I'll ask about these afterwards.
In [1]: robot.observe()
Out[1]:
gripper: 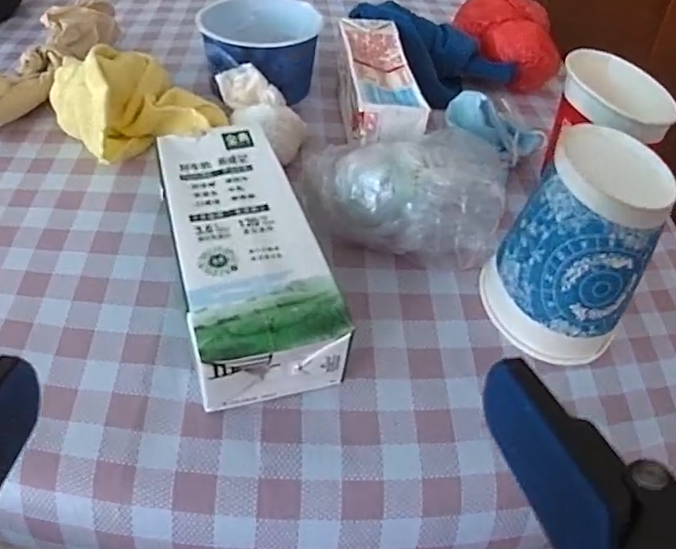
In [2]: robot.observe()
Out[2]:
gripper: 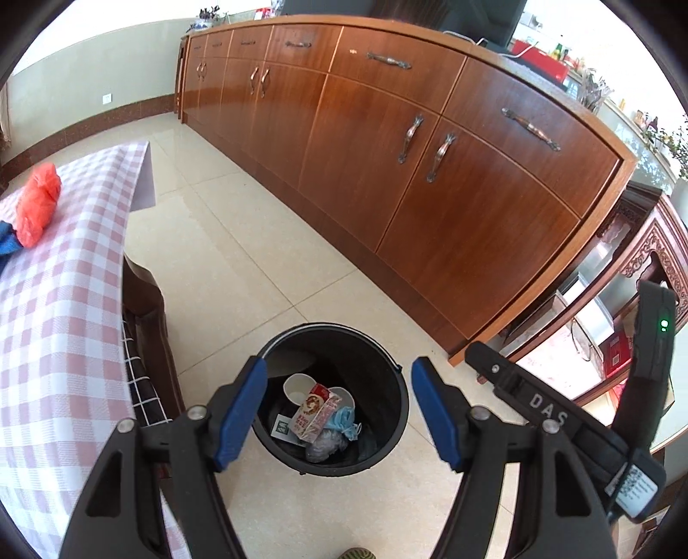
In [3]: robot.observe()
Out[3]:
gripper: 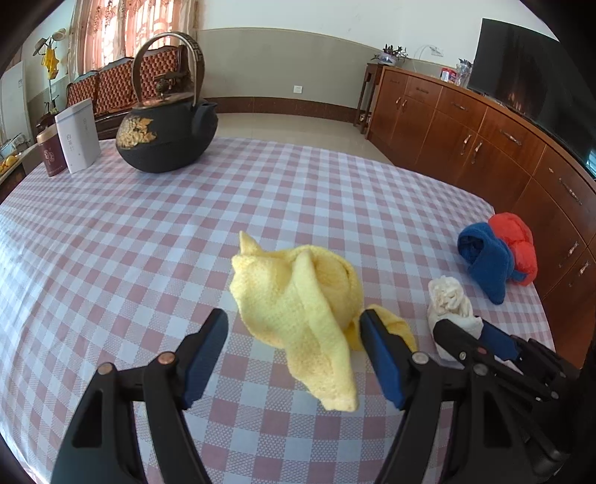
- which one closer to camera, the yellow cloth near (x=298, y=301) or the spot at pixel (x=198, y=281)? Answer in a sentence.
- The yellow cloth near (x=298, y=301) is nearer.
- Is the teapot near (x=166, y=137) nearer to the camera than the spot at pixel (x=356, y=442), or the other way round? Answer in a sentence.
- I'd say the spot at pixel (x=356, y=442).
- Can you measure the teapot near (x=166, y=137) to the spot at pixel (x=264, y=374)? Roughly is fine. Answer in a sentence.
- The distance is about 249 millimeters.
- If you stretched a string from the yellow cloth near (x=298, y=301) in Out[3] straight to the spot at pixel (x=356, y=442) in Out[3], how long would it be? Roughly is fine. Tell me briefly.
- Just about 91 millimeters.
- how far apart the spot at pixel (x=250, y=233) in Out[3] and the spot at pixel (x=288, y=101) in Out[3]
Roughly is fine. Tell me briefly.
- ~2379 millimeters
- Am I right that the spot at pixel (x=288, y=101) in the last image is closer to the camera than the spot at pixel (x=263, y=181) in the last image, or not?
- nope
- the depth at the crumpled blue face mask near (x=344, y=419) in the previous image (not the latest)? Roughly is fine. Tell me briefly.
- Around 458 millimeters.
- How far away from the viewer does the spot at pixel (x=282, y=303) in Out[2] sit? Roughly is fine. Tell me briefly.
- About 718 millimeters from the camera.
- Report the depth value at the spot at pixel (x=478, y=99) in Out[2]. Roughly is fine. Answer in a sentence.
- It's roughly 372 millimeters from the lens.
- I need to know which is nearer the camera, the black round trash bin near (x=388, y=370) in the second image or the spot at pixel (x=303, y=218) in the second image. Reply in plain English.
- Going with the black round trash bin near (x=388, y=370) in the second image.
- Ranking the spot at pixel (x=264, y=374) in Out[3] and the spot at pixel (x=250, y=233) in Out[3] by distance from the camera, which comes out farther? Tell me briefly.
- Farther: the spot at pixel (x=250, y=233) in Out[3]
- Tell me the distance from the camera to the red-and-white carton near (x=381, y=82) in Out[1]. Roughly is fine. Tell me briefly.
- About 264 millimeters from the camera.
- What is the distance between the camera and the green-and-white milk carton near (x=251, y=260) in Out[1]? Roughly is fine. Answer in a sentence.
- The depth is 189 millimeters.
